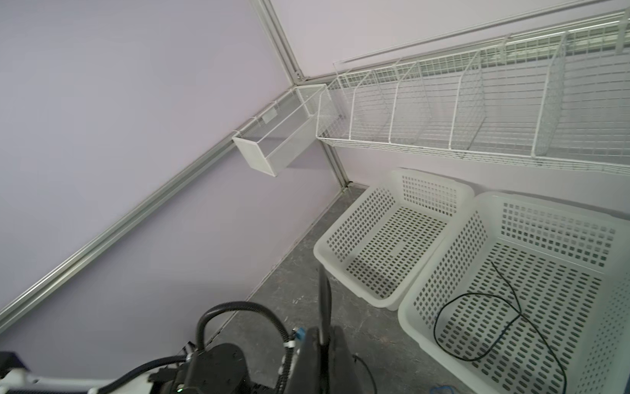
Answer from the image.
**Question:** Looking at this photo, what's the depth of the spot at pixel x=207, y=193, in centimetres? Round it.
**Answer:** 73

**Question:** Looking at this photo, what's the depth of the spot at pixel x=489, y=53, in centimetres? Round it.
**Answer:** 41

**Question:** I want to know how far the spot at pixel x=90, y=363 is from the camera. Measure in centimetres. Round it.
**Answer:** 64

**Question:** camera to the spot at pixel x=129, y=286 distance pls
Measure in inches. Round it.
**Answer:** 26

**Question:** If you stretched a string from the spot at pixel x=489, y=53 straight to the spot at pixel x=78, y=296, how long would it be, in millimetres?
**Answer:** 944

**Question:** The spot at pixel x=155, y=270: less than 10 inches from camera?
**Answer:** No.

